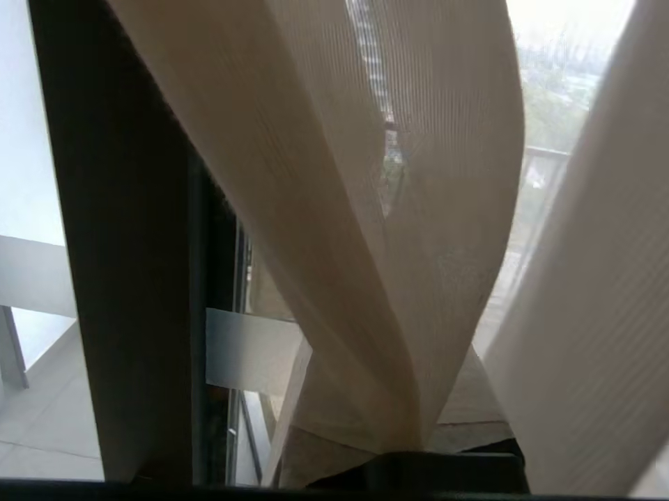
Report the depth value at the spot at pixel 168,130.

About 25.2 centimeters

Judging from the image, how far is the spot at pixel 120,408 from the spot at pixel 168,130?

About 21.6 centimeters

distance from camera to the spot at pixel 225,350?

About 33.8 centimeters

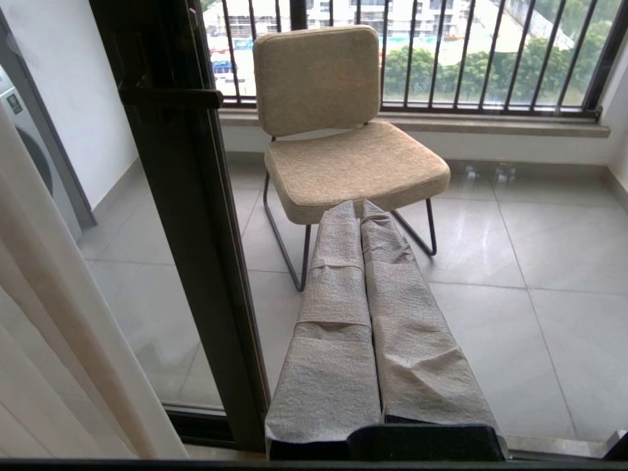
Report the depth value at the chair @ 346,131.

About 183.8 centimeters

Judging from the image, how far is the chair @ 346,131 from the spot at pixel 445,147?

About 65.8 centimeters

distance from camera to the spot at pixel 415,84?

About 217.1 centimeters

